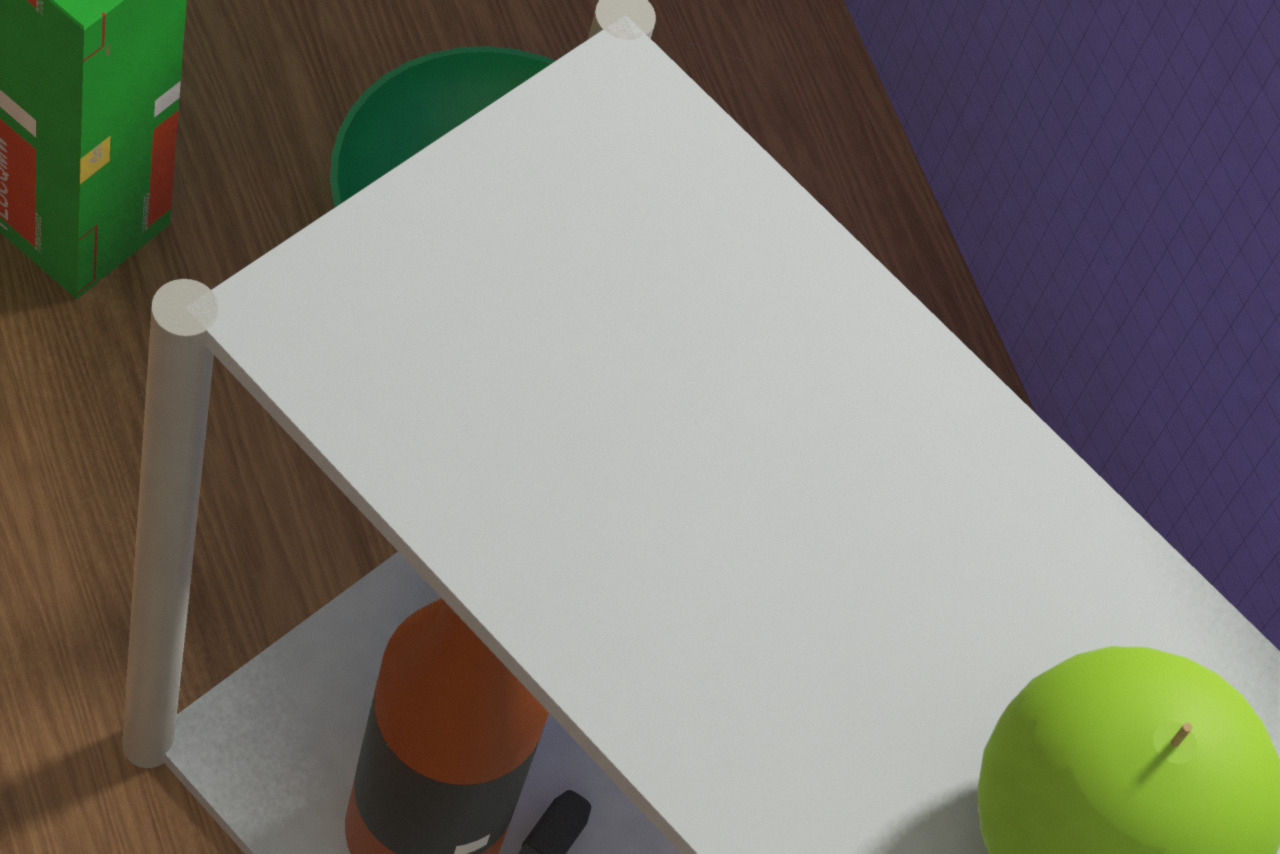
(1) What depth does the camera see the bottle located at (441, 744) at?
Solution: 103.7 centimeters
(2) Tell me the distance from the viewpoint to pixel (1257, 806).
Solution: 80.8 centimeters
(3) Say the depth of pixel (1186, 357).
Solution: 118.6 centimeters
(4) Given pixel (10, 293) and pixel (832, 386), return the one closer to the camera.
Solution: Pixel (832, 386)
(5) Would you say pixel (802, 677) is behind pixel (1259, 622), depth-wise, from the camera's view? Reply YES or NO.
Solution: NO
